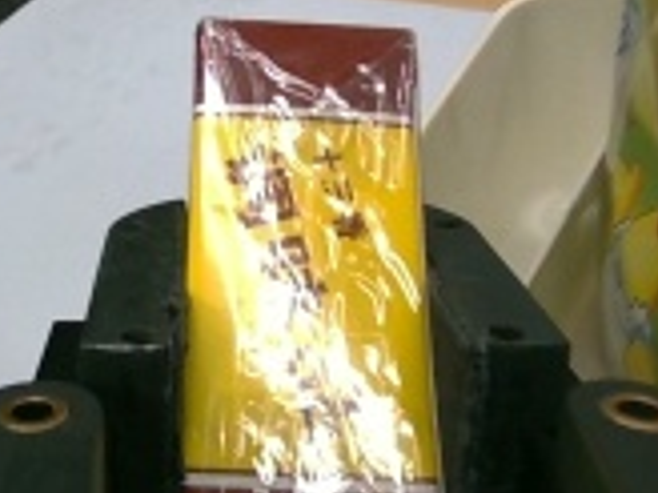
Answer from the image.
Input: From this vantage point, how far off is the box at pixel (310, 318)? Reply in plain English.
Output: I'd say 3.6 inches.
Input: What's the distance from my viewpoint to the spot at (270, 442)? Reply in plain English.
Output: About 3.4 inches from the camera.
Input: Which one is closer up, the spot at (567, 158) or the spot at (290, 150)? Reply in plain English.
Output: The spot at (290, 150) is nearer the lens.
